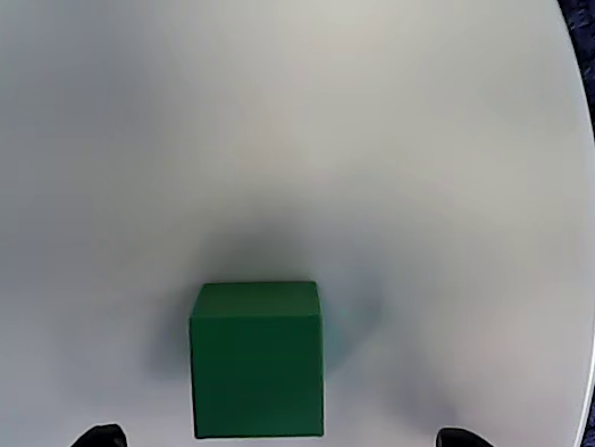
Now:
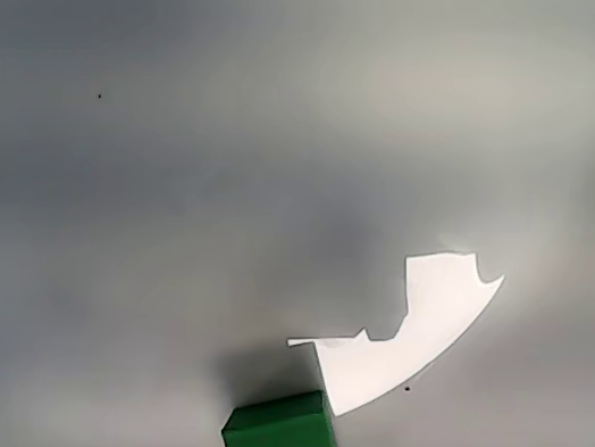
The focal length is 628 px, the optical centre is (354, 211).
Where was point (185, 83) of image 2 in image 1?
[0, 325]
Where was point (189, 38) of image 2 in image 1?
out of view
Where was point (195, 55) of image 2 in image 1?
out of view
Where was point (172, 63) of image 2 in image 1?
out of view
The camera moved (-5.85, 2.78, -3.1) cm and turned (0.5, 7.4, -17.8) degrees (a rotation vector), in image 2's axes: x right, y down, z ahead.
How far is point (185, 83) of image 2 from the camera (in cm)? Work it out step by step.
In image 1: (0, 325)
Lens distortion: too large to triangulate
Depth by eye ≈ 13.5 cm
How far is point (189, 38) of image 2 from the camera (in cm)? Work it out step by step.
In image 1: out of view, so can't triangulate
Depth by eye ≈ 13.2 cm
